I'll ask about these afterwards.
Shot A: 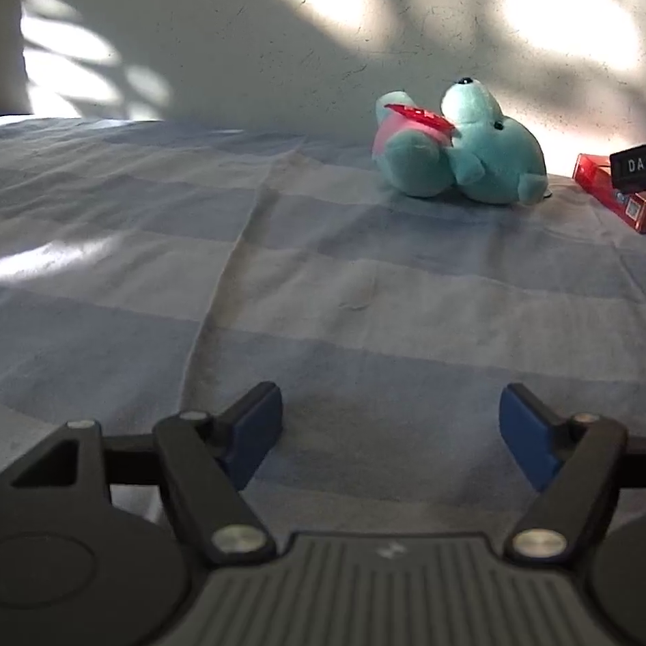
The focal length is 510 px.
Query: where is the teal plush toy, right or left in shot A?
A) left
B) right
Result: B) right
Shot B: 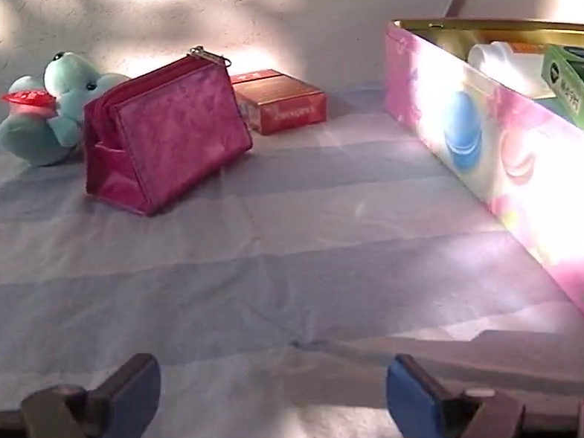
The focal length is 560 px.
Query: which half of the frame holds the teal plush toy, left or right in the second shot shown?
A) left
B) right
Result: A) left
